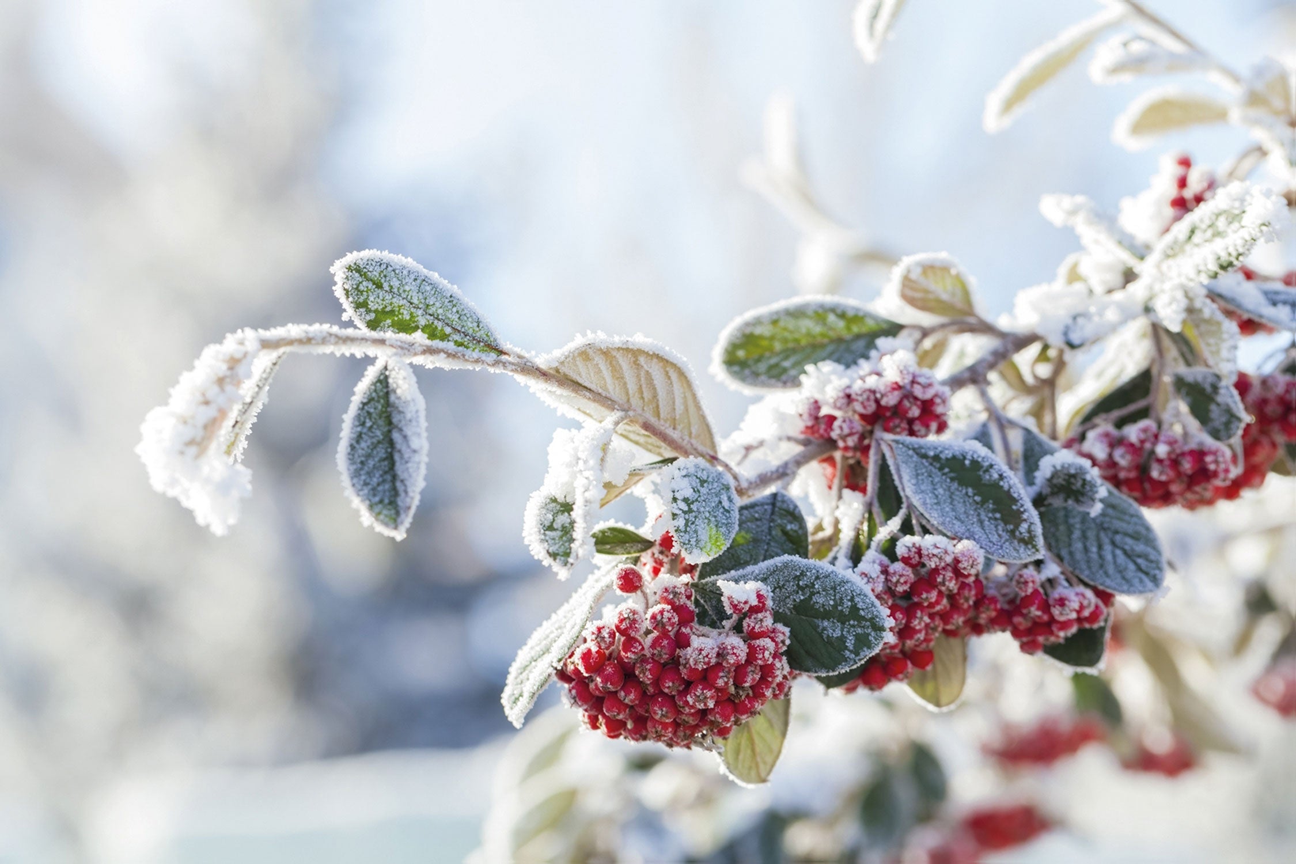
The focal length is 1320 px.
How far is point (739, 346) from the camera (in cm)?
32.0
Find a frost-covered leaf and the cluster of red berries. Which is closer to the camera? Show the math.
Frost-covered leaf: pixel (796, 341), depth ≈ 32.3 cm
Cluster of red berries: pixel (965, 605), depth ≈ 27.7 cm
Depths: 27.7 < 32.3
Closer to the camera: cluster of red berries
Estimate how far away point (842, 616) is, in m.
0.254
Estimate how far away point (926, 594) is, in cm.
26.5
